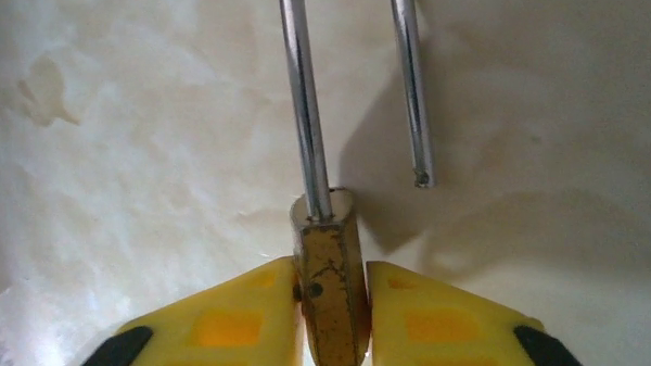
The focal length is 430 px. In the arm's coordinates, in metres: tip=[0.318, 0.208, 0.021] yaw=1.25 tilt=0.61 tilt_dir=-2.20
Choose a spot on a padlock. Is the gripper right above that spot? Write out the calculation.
Padlock: at (331, 291)
Spot straight below the gripper: (358, 258)
Offset right in the image ≈ 0.007 m (measured in the arm's xy plane; from this camera angle, the point appears left of the landing spot)
Offset up in the image ≈ 0.008 m (measured in the arm's xy plane; from this camera angle, the point appears below the landing spot)
Image right, in the arm's axes = (cos(yaw), sin(yaw)) = (cos(1.25), sin(1.25)) = (0.315, 0.949)
Image up, in the arm's axes = (-sin(yaw), cos(yaw)) = (-0.949, 0.315)
Move = offset right · image right + offset up · image up = 0.007 · (0.315, 0.949) + 0.008 · (-0.949, 0.315) = (-0.005, 0.009) m
Goal = tip + move = (0.318, 0.208) + (-0.005, 0.009) = (0.313, 0.217) m
Distance to move = √((-0.005)² + 0.009²) = 0.010 m
Lined up (within 0.02 m)? 0.010 < 0.02, so yes
